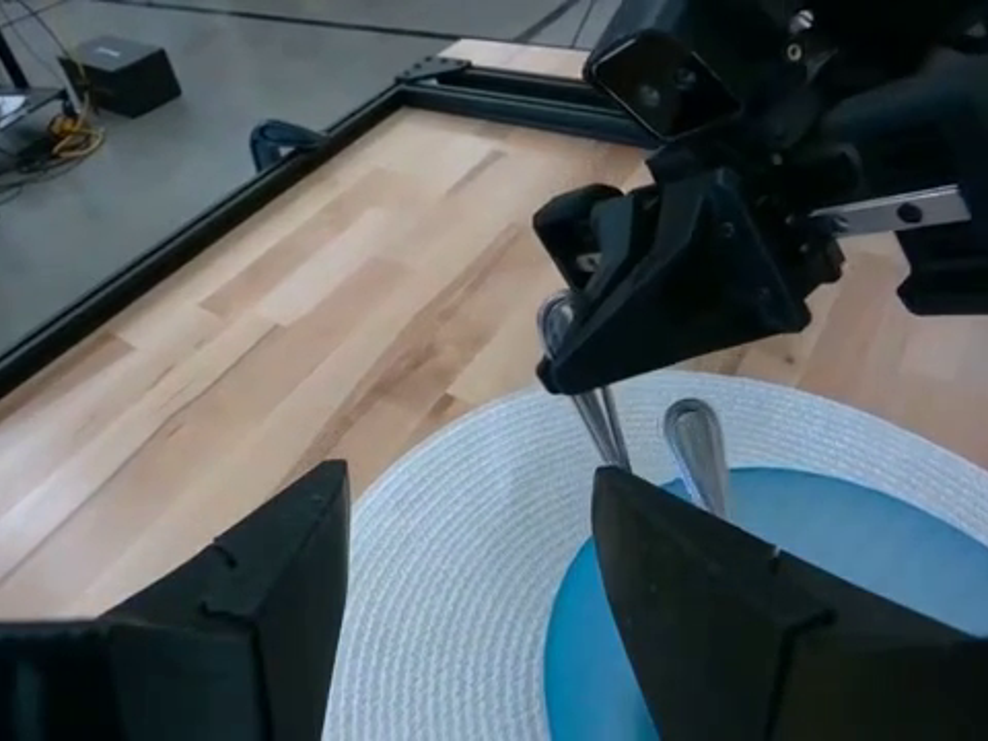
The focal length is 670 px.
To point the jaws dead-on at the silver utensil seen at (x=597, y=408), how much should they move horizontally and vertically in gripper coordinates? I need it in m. To line the gripper up with the silver utensil seen at (x=597, y=408) in its own frame, it should move 0.054 meters to the right and 0.036 meters down.
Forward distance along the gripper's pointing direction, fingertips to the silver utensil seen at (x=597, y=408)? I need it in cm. 12.3 centimeters or so.
